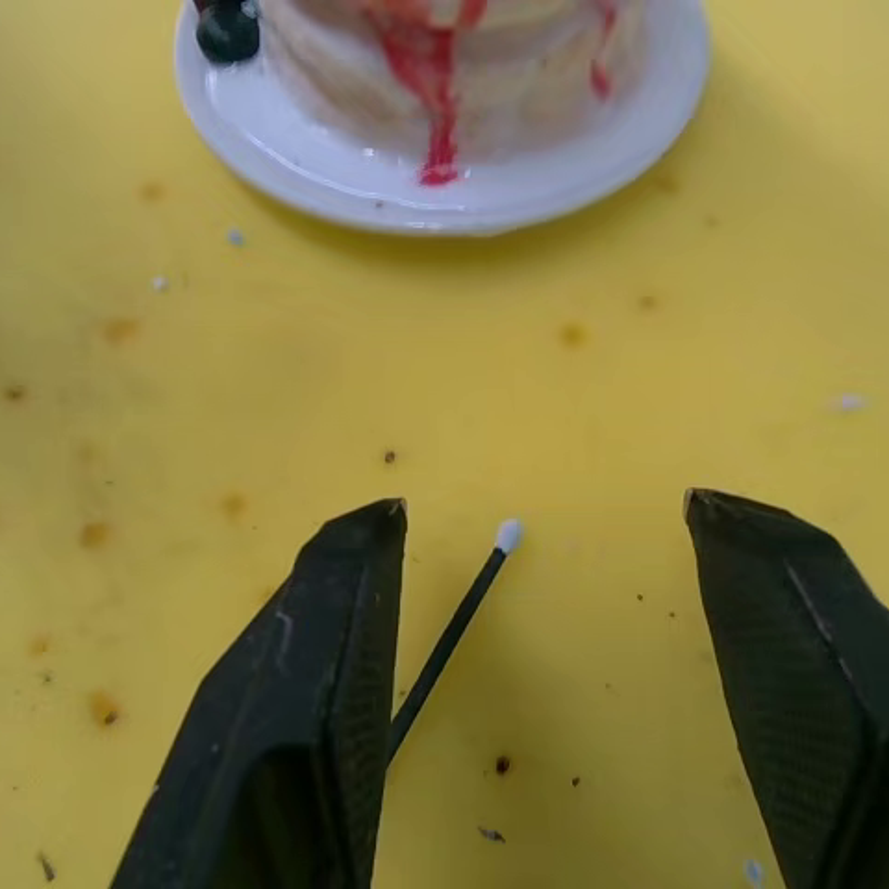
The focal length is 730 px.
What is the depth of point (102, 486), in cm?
13.4
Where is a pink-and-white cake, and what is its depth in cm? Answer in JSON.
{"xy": [443, 82], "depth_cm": 13.3}
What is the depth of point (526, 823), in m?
0.11
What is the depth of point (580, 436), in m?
0.14
